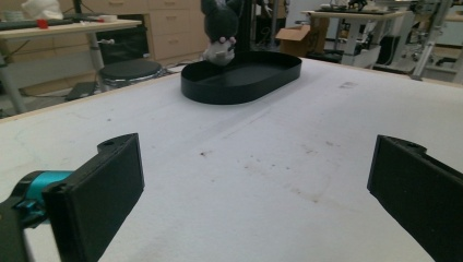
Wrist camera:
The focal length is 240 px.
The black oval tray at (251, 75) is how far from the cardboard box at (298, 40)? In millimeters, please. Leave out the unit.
1836
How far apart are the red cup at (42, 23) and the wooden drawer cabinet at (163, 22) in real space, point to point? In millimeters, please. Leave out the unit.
1727
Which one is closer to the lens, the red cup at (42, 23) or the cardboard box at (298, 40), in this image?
red cup
